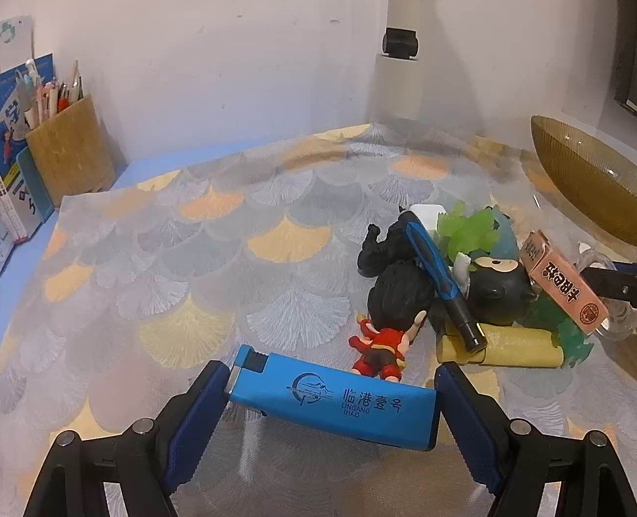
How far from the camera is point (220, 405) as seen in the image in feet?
0.310

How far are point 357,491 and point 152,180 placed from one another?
0.292 metres

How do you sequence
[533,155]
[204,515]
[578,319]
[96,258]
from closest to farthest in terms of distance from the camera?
[204,515] < [578,319] < [96,258] < [533,155]

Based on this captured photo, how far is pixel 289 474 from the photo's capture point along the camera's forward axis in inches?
3.76

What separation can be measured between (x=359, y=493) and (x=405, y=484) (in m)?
0.019

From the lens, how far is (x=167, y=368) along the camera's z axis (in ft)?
0.421

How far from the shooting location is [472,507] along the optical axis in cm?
7.8

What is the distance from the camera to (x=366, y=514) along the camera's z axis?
82mm

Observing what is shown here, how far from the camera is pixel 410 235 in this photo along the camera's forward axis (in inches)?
6.39

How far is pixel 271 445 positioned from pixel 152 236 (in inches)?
6.77

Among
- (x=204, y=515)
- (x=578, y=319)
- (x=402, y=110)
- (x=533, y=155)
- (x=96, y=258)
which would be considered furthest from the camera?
(x=533, y=155)

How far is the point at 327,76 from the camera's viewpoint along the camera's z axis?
0.291 meters

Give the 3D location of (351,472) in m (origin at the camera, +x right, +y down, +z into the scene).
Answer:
(0.012, 0.083, 0.096)

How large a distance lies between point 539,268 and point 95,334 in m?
0.243

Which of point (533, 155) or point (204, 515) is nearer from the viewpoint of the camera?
point (204, 515)

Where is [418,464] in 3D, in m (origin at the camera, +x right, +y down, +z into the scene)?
(0.040, 0.083, 0.096)

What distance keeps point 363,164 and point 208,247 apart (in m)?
0.136

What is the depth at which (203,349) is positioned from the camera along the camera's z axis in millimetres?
137

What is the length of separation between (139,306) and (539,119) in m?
0.456

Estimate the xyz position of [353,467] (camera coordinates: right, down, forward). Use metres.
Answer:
(0.013, 0.082, 0.097)

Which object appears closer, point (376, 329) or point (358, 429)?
point (358, 429)

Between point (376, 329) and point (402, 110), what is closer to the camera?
point (376, 329)

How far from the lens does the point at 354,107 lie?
318 millimetres
